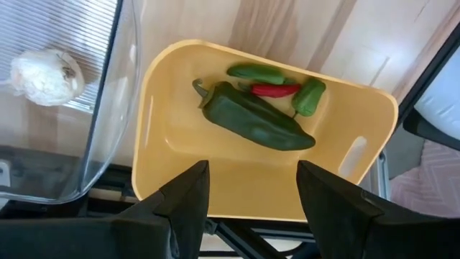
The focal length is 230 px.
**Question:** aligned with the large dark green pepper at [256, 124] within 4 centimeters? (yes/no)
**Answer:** yes

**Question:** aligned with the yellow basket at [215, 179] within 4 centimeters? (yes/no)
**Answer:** no

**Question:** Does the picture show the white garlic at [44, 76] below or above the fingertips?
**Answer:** above

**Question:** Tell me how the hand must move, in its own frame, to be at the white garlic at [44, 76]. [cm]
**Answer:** 14.5 centimeters to the left, then 3.6 centimeters up, then 7.1 centimeters forward

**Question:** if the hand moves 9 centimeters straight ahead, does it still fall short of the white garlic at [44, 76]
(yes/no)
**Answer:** no

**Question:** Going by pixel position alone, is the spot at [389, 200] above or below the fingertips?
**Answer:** below

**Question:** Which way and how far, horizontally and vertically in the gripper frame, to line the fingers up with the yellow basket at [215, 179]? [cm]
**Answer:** 2.9 centimeters to the left, then 7.6 centimeters down

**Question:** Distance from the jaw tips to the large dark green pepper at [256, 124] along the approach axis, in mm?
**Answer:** 116 millimeters

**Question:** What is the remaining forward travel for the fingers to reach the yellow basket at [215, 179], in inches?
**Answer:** 4.6 inches

